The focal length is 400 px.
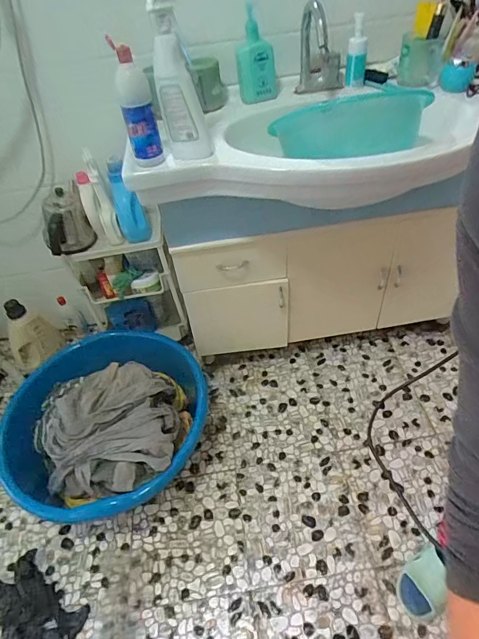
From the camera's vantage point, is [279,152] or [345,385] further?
[345,385]

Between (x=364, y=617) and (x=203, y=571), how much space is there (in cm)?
38.5

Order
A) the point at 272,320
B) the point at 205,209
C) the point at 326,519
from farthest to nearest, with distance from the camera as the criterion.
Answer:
the point at 272,320 → the point at 326,519 → the point at 205,209

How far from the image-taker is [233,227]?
974 mm

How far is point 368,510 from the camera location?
42.00 inches

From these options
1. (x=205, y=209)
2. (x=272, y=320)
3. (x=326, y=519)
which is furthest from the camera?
(x=272, y=320)

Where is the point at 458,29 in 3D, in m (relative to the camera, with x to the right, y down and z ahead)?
(0.521, -0.688, 0.955)

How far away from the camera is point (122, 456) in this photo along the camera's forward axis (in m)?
0.976

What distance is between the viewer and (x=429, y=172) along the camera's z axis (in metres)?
0.804

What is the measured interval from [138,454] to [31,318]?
0.702m

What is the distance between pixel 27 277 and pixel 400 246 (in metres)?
1.229

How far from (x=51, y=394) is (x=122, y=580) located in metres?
0.530

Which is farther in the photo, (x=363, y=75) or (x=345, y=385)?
(x=345, y=385)

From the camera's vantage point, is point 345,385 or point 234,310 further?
point 345,385

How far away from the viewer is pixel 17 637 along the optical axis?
0.925m

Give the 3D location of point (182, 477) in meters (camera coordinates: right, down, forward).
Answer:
(-0.165, 0.460, 1.173)

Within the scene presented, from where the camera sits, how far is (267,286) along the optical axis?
3.715 ft

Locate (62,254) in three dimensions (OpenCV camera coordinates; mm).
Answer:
(-493, -182, 1122)

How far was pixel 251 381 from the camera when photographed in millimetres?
1380

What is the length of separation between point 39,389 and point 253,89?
3.325 feet

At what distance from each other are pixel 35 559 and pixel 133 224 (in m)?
0.926

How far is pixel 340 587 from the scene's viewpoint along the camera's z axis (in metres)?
0.954

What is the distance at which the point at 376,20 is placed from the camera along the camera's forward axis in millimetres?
927
